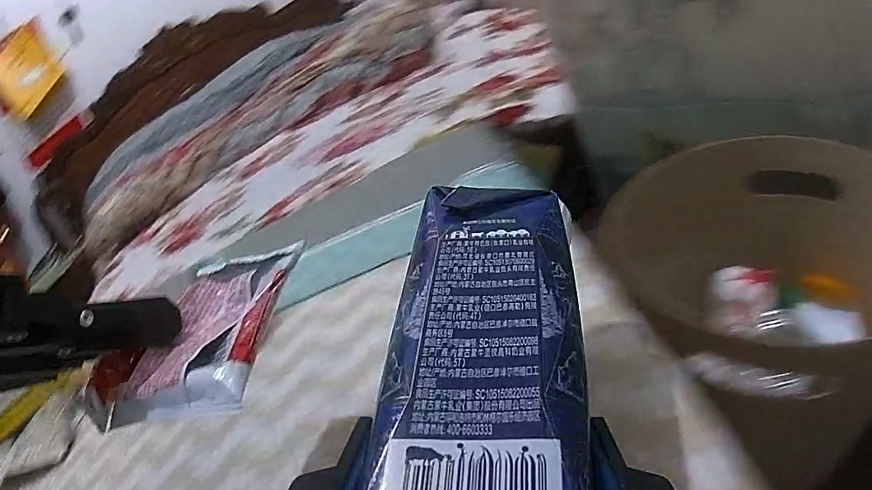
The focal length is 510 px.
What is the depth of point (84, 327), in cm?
13.8
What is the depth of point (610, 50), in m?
0.444
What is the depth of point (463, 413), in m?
0.097
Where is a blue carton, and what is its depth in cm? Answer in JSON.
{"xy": [477, 480], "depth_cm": 8.7}
